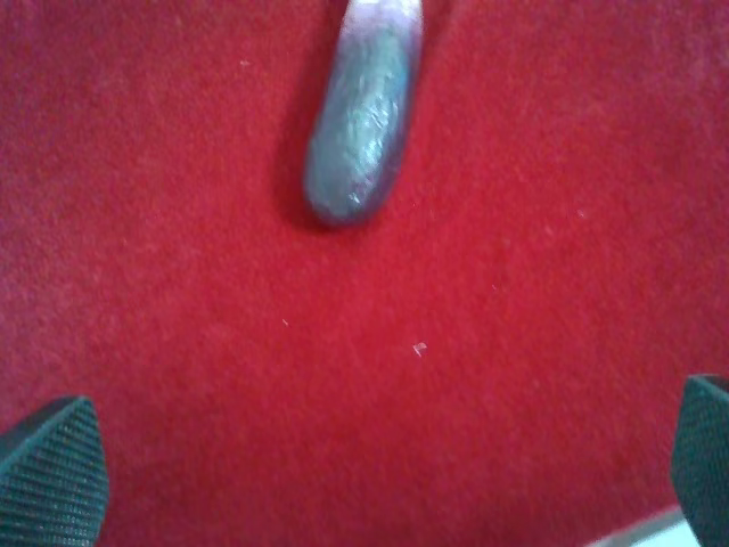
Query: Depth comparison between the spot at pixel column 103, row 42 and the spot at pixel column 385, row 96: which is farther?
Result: I think the spot at pixel column 103, row 42.
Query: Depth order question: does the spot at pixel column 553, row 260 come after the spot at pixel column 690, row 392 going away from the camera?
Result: Yep.
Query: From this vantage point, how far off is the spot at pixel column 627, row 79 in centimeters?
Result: It's 33.9 centimeters away.
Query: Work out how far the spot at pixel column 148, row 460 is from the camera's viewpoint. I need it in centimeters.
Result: Around 33.2 centimeters.
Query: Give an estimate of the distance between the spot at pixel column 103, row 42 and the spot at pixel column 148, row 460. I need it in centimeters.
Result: Approximately 21.1 centimeters.
